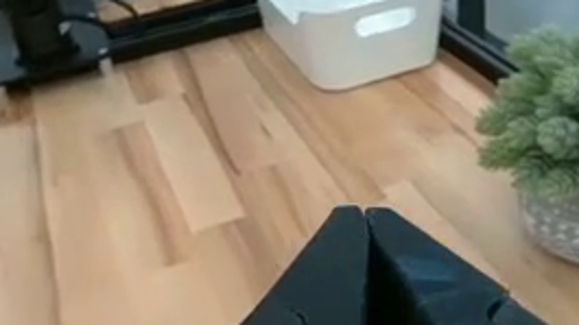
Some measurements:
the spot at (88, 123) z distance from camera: 65.3 centimeters.
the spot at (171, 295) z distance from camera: 45.6 centimeters.
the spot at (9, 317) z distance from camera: 45.7 centimeters.
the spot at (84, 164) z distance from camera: 59.4 centimeters.
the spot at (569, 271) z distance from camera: 43.3 centimeters.
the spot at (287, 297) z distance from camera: 7.4 centimeters.
